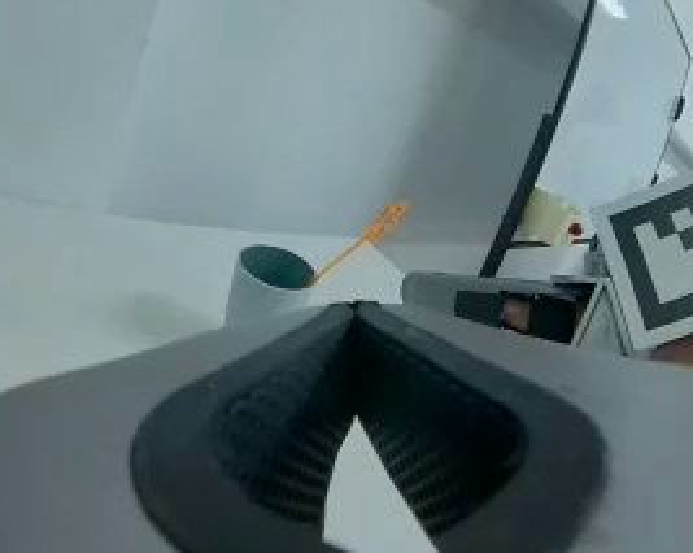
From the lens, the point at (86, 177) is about 49.0 cm away.
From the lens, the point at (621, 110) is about 95.7 cm away.
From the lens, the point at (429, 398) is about 8.7 cm away.
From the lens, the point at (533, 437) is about 5.9 cm away.
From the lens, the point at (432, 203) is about 117.5 cm away.
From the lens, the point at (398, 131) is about 95.1 cm away.
